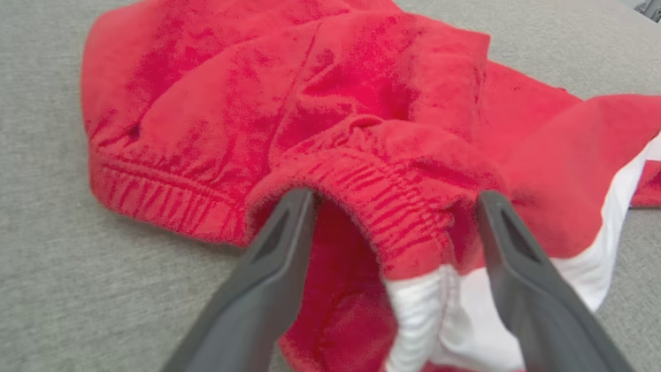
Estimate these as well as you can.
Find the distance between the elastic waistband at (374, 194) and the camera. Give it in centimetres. I'd say 10.3 centimetres.
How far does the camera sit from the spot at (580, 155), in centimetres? The depth is 18.1 centimetres.
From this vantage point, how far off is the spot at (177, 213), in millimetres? Somewhere near 151 millimetres.
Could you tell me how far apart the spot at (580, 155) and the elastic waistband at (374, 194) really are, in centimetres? Best guess: 13.0 centimetres.
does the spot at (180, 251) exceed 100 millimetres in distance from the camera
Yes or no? yes
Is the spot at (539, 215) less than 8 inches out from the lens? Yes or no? yes
